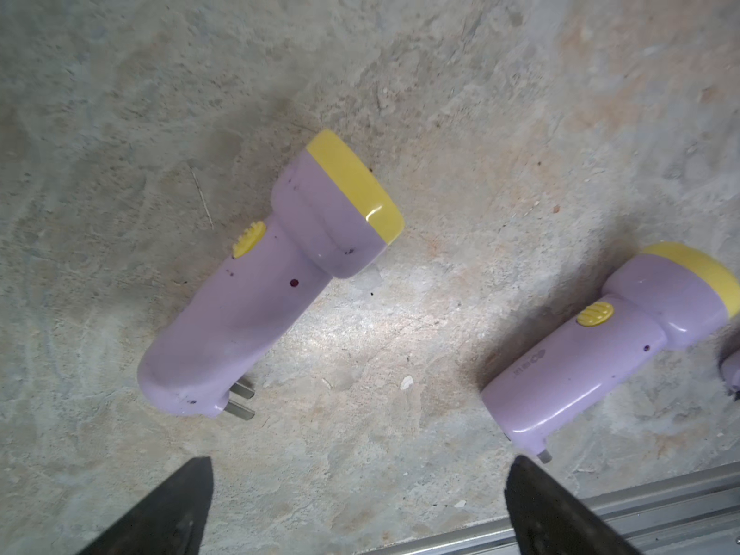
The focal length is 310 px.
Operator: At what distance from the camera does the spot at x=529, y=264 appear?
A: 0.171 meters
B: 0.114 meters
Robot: A
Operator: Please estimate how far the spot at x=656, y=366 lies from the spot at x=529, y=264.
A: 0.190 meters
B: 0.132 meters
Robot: B
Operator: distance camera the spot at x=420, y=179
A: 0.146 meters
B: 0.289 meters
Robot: A
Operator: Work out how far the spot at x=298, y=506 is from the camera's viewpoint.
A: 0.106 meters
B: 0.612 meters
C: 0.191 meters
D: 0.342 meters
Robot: C
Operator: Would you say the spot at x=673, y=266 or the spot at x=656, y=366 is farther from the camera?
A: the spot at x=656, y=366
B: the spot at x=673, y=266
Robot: A
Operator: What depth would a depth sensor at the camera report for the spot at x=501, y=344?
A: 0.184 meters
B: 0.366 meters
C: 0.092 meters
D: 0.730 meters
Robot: A
